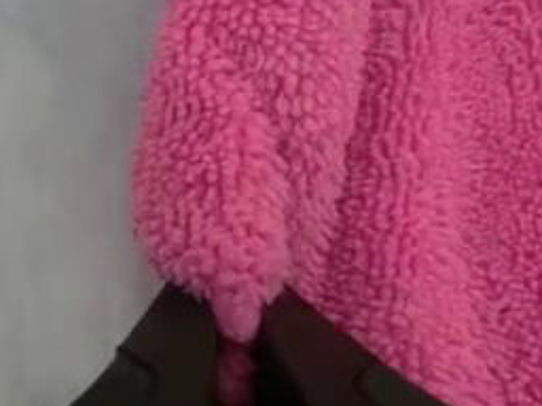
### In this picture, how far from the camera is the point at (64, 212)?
13.0 centimetres.

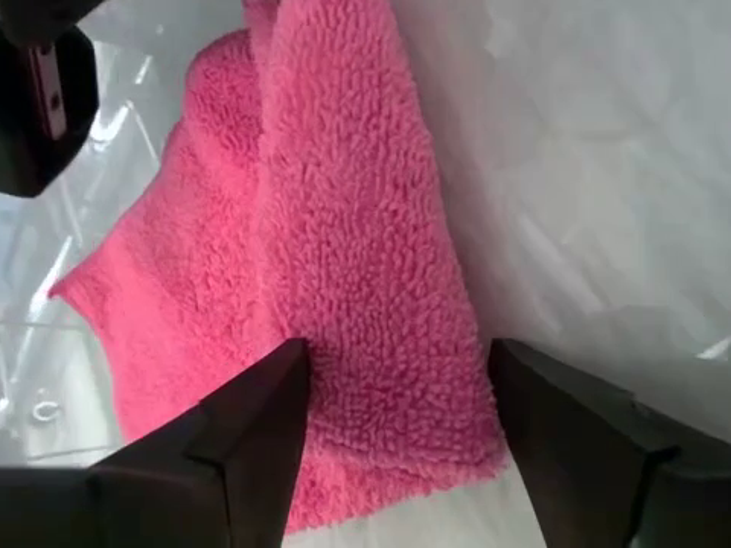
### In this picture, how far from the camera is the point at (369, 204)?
10.7 centimetres.

